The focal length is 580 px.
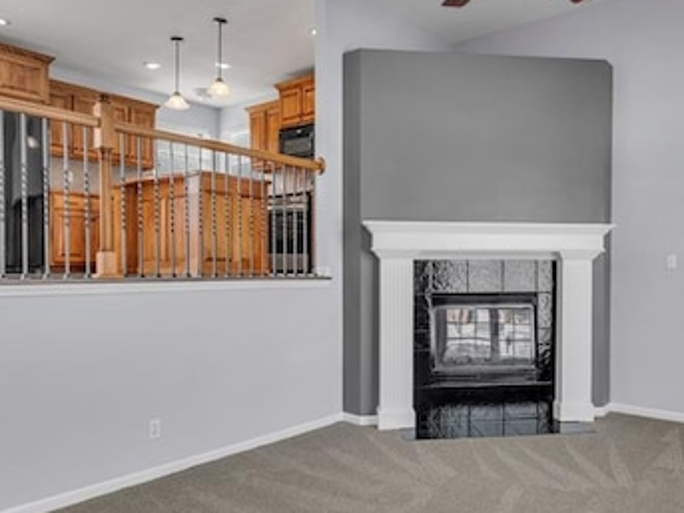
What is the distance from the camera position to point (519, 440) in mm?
3775

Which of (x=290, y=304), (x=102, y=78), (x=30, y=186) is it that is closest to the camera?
(x=290, y=304)

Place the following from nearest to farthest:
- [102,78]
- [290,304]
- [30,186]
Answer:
1. [290,304]
2. [30,186]
3. [102,78]

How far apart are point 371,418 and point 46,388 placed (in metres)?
2.17

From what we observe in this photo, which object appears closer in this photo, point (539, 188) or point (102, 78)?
point (539, 188)

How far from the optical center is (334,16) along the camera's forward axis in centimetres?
445

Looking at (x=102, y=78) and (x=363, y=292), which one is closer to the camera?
(x=363, y=292)

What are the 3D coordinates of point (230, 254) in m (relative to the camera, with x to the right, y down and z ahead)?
(-0.80, -0.01, 4.43)

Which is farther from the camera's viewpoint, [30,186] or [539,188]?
[30,186]

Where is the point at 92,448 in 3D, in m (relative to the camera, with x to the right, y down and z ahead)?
(-1.24, 0.97, 3.09)

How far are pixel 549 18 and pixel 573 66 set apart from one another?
895mm

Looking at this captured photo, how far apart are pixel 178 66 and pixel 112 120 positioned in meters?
3.93

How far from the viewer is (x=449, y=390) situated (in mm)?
4731

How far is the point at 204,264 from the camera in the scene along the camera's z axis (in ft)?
14.5

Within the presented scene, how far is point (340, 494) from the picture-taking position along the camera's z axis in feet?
9.86

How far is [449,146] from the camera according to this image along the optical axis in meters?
4.27

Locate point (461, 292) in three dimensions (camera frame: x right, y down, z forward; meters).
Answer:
(0.99, 0.29, 4.64)

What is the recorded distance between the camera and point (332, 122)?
4387mm

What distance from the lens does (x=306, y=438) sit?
3984 mm

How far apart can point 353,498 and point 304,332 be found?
1427 millimetres

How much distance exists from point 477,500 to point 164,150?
6.86 m

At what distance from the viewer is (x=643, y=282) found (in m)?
4.34

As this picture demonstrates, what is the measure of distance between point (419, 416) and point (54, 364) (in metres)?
2.50
